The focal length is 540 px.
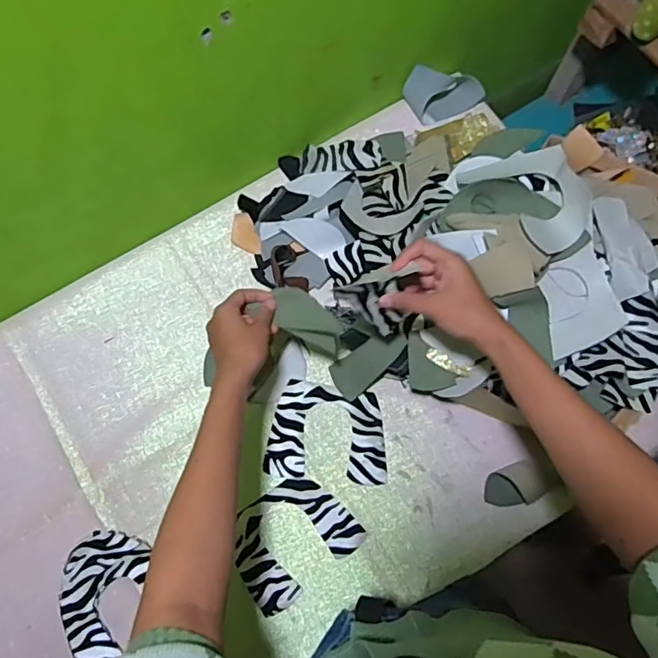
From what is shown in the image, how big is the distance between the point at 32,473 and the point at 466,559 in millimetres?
558

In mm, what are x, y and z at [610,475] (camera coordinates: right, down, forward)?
(219, 116, 429)

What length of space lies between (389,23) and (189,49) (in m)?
0.279

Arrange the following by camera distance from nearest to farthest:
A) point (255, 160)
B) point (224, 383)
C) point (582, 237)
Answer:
point (224, 383) < point (582, 237) < point (255, 160)

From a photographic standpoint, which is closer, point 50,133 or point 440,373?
point 50,133

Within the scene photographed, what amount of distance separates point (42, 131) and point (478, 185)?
0.490 meters

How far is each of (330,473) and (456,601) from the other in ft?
0.699

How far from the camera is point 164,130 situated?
63.4 centimetres

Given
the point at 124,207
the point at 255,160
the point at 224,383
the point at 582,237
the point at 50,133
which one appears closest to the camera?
the point at 224,383

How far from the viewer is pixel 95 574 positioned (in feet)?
2.024

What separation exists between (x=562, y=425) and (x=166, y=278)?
542 mm

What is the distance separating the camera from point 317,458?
685 millimetres

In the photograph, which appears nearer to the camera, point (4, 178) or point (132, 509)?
point (4, 178)

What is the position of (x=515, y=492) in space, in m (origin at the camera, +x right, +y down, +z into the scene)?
(0.228, 0.203, 0.669)

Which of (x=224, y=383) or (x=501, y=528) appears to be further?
(x=501, y=528)

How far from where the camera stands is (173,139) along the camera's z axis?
2.135 feet

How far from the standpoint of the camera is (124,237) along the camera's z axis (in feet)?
2.434

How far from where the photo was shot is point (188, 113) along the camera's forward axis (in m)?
0.632

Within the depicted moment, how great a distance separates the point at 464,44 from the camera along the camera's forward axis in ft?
2.907

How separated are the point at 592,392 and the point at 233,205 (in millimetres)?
527

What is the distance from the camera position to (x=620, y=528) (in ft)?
1.366

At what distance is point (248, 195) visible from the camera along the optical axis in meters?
0.793

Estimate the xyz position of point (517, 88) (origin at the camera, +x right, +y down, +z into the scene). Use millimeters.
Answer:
(356, -456, 1091)
